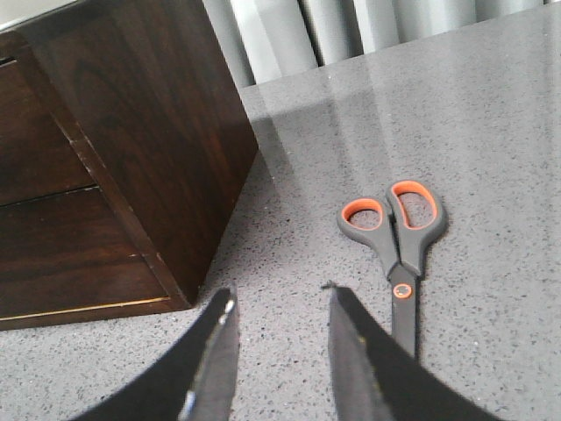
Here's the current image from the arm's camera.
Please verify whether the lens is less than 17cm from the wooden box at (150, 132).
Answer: nope
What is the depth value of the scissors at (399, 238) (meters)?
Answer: The depth is 0.299m.
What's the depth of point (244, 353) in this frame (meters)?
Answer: Close to 0.272m.
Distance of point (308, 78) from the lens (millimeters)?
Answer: Roughly 669mm.
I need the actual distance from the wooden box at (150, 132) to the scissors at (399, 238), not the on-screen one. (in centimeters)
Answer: Looks like 18.8cm.
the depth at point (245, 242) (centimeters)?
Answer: Point (245, 242) sits about 36.8cm away.
